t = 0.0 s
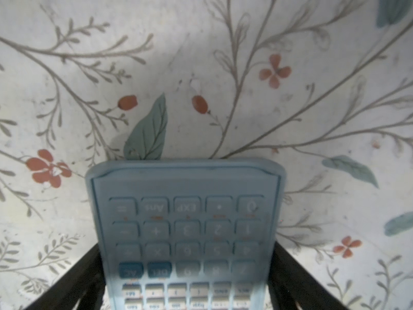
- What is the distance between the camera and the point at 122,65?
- 0.068 metres
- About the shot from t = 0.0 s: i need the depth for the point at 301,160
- 0.089 metres
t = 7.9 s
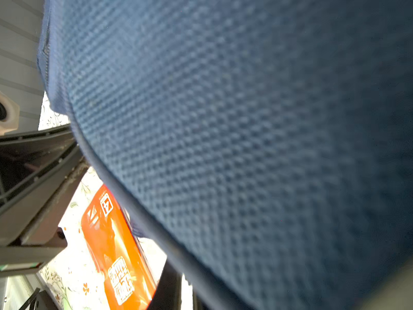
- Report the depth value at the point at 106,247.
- 0.205 metres
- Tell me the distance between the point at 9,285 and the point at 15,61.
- 0.467 metres
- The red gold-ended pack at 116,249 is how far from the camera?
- 0.196 metres
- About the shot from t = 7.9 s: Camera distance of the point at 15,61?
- 0.337 metres
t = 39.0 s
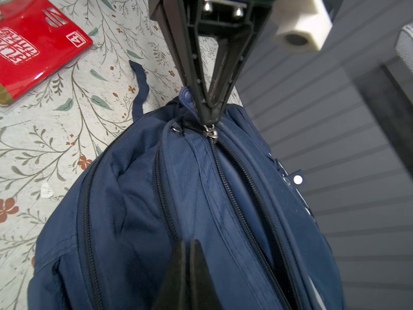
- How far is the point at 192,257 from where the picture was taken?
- 0.080 metres
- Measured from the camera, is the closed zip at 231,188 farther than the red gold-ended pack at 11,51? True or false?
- False
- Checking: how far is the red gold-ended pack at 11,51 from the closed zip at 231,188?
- 0.264 metres
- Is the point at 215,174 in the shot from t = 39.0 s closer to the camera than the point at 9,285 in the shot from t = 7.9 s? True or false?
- True
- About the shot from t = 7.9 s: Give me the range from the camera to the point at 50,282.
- 0.276 metres
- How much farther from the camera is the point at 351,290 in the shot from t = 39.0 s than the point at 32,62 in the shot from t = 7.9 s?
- 0.114 metres
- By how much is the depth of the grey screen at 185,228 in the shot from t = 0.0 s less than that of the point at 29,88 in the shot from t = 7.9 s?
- 0.286 metres
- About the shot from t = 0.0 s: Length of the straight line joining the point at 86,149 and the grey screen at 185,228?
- 0.056 metres
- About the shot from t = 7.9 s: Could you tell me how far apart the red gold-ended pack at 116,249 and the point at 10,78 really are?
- 0.433 metres
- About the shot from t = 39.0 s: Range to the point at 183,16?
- 0.085 metres
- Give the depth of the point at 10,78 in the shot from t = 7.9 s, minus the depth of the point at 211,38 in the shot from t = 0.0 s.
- 0.266 metres
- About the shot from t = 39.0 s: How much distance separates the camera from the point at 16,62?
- 0.166 metres
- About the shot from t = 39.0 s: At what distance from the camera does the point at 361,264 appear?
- 0.466 metres
